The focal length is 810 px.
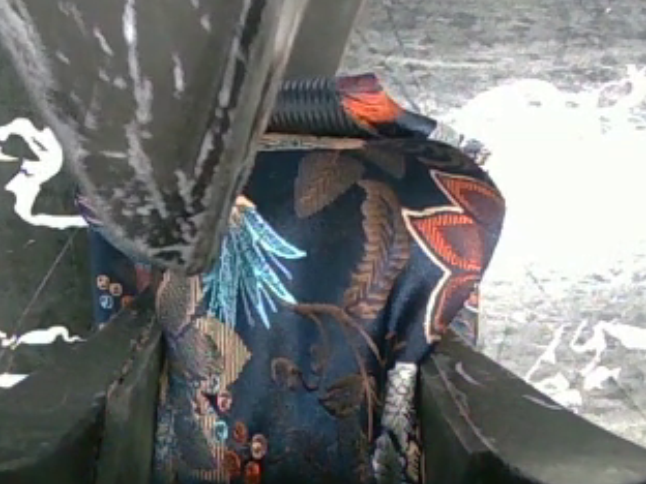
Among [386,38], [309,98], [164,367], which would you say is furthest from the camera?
[386,38]

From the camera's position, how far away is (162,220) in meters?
0.090

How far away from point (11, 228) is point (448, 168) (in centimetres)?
9.6

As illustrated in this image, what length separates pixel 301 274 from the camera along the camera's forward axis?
0.355 feet

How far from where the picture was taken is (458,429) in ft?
0.274

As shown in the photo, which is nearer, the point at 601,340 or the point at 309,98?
the point at 309,98

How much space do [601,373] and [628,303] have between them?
0.016 m

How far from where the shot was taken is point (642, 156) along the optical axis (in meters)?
0.168

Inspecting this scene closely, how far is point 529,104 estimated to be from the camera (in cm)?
16.7

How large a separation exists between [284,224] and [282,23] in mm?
37

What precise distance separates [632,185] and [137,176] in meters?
0.117

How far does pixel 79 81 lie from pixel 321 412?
5.2 centimetres

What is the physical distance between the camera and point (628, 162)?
0.168 metres

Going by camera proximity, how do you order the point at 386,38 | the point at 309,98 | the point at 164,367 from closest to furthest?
1. the point at 164,367
2. the point at 309,98
3. the point at 386,38

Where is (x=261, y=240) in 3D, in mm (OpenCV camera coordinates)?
(-8, 0, 108)

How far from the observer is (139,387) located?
92 millimetres

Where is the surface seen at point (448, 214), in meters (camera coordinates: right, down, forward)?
(0.017, -0.004, 0.112)

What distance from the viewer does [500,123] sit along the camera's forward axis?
0.549 feet

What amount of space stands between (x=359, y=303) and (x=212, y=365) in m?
0.021

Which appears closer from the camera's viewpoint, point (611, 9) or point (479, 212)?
point (479, 212)

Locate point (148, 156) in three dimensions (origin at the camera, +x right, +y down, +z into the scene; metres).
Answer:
(-0.019, -0.009, 0.086)

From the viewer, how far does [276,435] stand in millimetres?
107

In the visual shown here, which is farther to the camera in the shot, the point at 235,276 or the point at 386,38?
the point at 386,38
